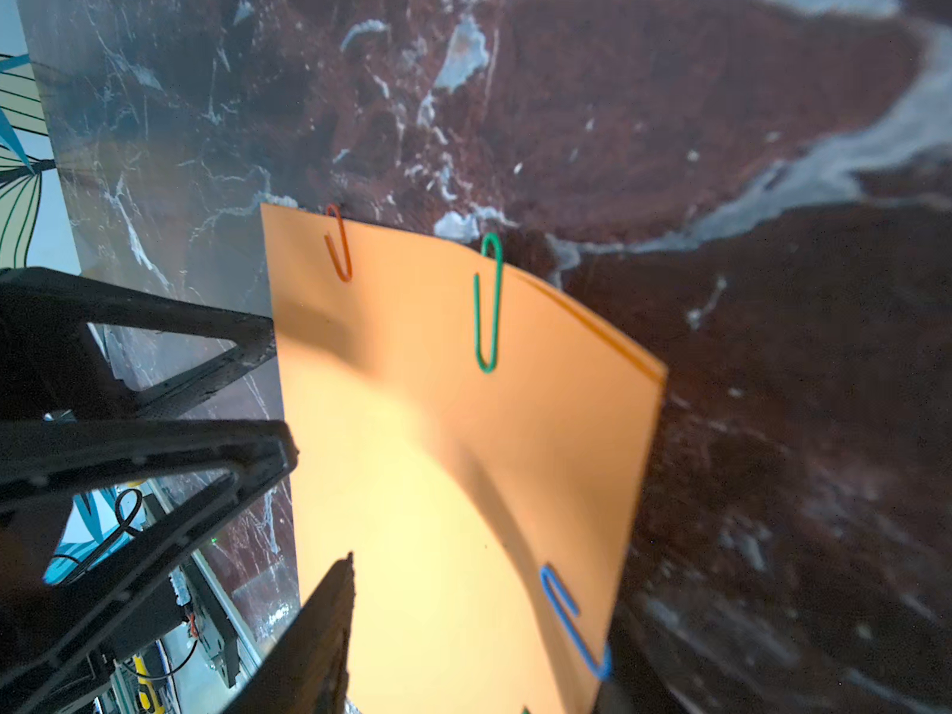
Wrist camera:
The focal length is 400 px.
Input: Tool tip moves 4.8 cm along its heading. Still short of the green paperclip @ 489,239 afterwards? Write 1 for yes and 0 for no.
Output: 0
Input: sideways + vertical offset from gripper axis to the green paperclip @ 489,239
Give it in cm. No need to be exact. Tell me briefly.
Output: Go 1 cm to the right and 7 cm up.
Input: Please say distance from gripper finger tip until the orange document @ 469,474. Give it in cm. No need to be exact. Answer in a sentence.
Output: The gap between the jaw tips and the orange document @ 469,474 is about 2 cm.
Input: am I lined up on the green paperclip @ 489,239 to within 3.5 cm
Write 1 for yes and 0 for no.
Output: 0
